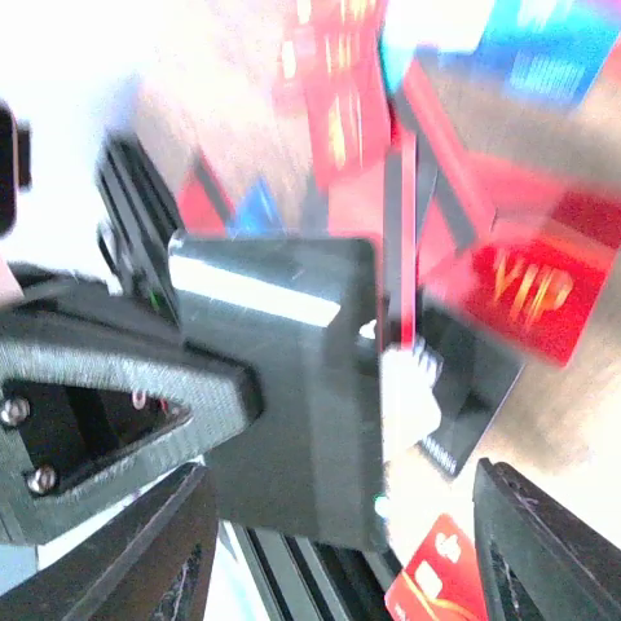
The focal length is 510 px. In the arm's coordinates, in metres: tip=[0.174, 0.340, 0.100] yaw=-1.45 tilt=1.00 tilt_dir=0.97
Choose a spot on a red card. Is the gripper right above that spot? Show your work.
Red card: at (437, 588)
Where the gripper would land: (568, 454)
Gap right in the image ~ -0.053 m
Gap up in the image ~ -0.053 m
Image right, in the arm's axes = (cos(yaw), sin(yaw)) = (cos(-1.45), sin(-1.45)) = (0.121, -0.993)
Image up, in the arm's axes = (-sin(yaw), cos(yaw)) = (0.993, 0.121)
Move = gap right * image right + gap up * image up = -0.053 * (0.121, -0.993) + (-0.053) * (0.993, 0.121) = (-0.059, 0.046) m
New position = tip + move = (0.174, 0.340) + (-0.059, 0.046) = (0.115, 0.386) m
Length of the move = sqrt((-0.059)**2 + 0.046**2) = 0.075 m
Lined up (within 0.02 m)? 0.075 >= 0.02, so no
